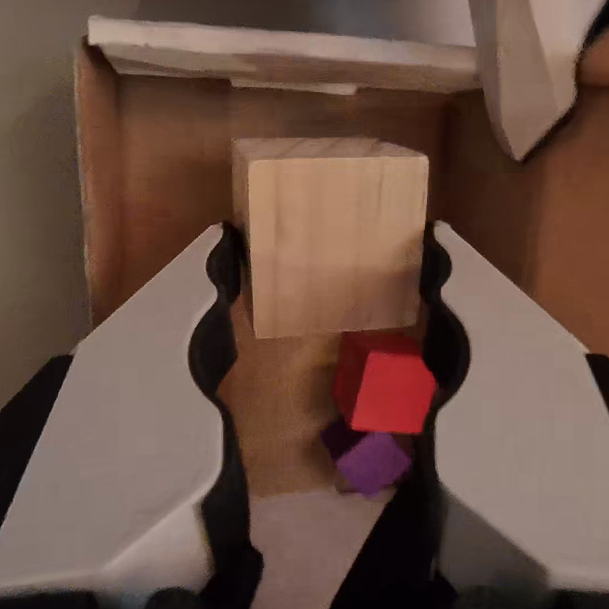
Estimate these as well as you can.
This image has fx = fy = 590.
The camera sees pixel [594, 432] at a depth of 8 cm.
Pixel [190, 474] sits 7 cm from the camera.
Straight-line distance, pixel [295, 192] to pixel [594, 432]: 7 cm.
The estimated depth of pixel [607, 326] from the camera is 15 cm.
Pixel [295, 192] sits 12 cm from the camera.
